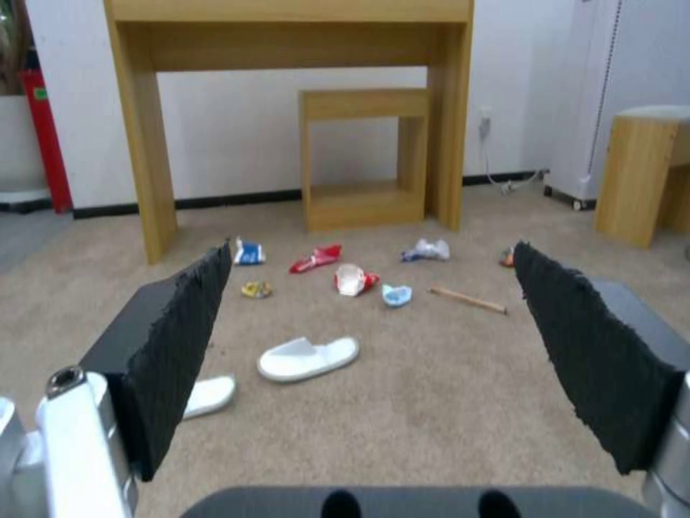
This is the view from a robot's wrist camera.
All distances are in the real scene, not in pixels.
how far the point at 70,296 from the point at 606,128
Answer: 240.1 cm
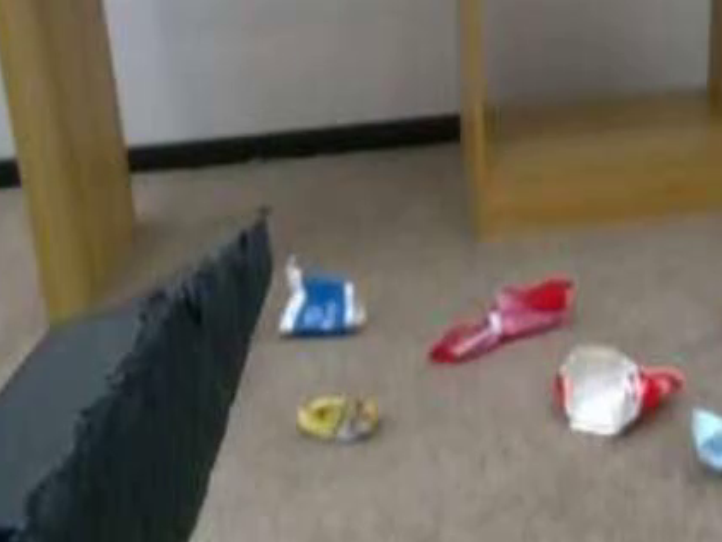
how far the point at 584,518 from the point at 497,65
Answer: 114.7 cm
